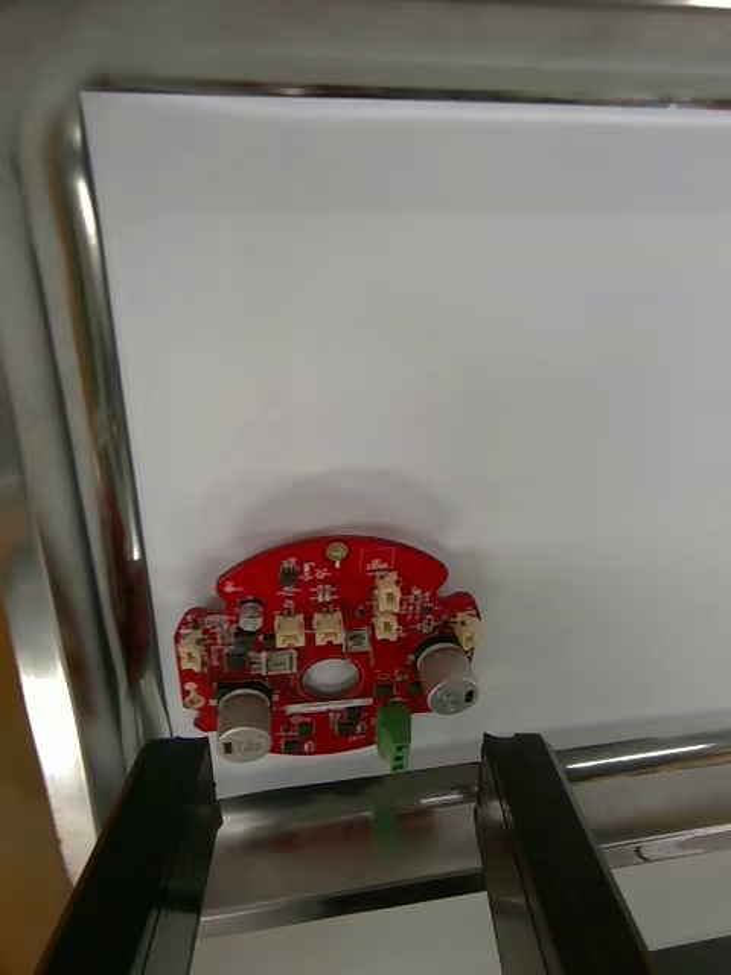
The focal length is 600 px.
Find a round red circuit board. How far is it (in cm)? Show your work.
Location: (326, 663)
Edges: (179, 665), (475, 625)
Size in the image = sqrt((475 - 179)^2 + (665 - 625)^2) = 299 px
True size: about 8.8 cm
Distance from the camera = focal length * true size / size in the image = 600 * 8.8 / 299 = 17.7 cm
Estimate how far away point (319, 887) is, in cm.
18.9
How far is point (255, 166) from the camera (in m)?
0.144
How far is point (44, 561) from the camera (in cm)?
15.1
